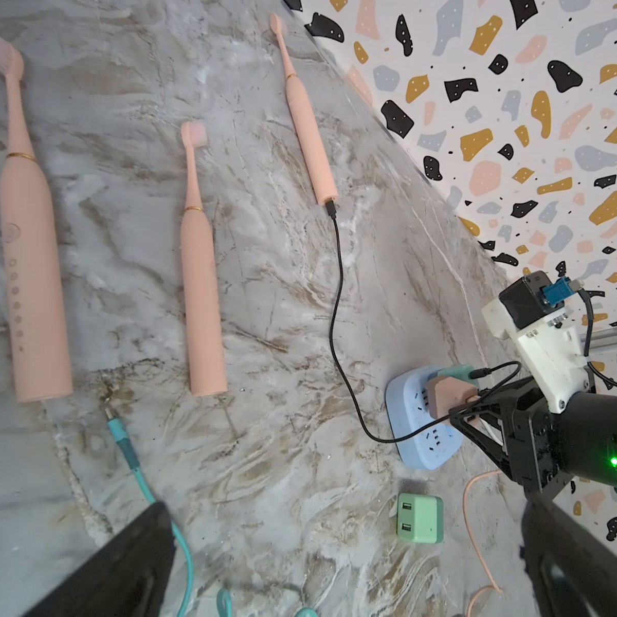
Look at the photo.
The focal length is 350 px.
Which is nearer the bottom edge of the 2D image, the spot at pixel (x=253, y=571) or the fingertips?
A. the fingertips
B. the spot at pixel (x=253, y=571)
B
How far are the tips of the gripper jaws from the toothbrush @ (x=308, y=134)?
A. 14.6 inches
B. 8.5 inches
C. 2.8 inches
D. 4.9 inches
A
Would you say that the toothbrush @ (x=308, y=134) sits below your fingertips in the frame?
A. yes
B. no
B
